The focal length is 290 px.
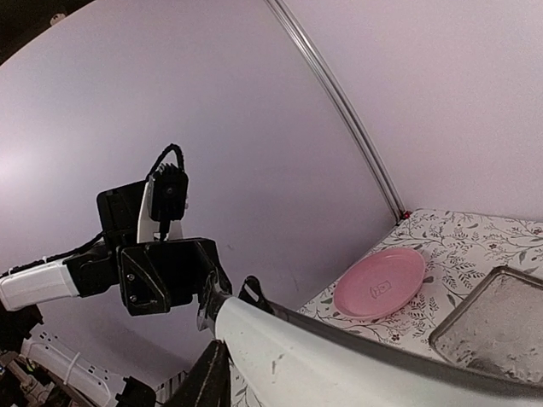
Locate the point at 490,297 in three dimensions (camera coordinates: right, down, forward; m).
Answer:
(0.334, 0.144, 0.341)

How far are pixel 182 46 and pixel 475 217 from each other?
77.4cm

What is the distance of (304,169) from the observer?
70.5 cm

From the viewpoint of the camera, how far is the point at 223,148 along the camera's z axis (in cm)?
64.6

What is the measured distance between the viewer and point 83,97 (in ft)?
1.778

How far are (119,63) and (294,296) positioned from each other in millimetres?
712

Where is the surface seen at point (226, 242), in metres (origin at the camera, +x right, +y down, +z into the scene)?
(-0.103, 0.090, 0.658)

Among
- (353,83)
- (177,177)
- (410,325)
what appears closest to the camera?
(177,177)

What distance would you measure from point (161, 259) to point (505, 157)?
56.1 cm

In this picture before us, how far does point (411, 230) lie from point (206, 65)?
0.632 metres

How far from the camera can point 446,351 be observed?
12.63 inches

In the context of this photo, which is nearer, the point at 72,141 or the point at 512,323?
the point at 512,323

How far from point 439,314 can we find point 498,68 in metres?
0.402

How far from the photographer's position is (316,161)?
28.10 inches

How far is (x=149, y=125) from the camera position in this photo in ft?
1.950

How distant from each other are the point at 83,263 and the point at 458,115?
652 mm

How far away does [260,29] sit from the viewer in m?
0.657

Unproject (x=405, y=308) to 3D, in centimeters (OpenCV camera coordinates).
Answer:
(23.6, 18.4, 45.1)

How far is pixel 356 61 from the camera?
0.598m

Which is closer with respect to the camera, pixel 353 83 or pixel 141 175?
pixel 141 175

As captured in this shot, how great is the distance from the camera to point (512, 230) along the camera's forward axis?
1.362ft

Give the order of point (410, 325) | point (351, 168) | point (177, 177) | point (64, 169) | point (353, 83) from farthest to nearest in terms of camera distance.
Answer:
point (351, 168), point (353, 83), point (64, 169), point (410, 325), point (177, 177)

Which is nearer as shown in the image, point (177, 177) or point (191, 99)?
point (177, 177)
